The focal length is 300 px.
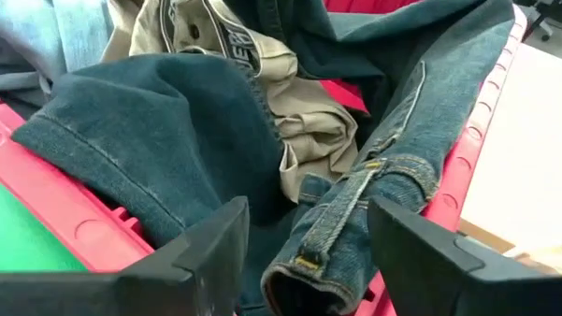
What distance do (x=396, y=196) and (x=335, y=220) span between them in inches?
1.28

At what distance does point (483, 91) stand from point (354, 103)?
18.1 centimetres

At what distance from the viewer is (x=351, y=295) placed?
0.112 metres

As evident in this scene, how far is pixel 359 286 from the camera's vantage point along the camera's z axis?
0.376 feet

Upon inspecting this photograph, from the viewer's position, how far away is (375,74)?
336 mm

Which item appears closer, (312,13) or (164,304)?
(164,304)

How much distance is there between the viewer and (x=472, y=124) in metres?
0.199

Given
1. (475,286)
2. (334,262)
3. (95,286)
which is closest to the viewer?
(95,286)

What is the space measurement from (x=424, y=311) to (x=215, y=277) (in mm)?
52

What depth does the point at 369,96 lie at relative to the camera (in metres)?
0.363

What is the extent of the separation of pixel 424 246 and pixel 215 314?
0.051 meters

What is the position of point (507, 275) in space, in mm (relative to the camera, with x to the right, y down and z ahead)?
(41, 21, 54)

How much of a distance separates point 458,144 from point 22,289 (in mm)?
208

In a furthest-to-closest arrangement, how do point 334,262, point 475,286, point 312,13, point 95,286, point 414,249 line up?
1. point 312,13
2. point 334,262
3. point 414,249
4. point 475,286
5. point 95,286

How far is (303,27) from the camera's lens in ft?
1.070

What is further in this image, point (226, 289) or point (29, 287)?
point (226, 289)

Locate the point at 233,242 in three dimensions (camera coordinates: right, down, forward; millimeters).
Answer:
(-13, 22, 80)

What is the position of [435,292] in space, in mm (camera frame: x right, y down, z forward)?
(36, 32, 70)

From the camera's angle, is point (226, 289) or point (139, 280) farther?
point (226, 289)

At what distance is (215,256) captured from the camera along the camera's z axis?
6.6 centimetres

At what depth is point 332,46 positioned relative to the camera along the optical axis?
0.332 m

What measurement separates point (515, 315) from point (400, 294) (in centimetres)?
4.3

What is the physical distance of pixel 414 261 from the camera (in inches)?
3.07
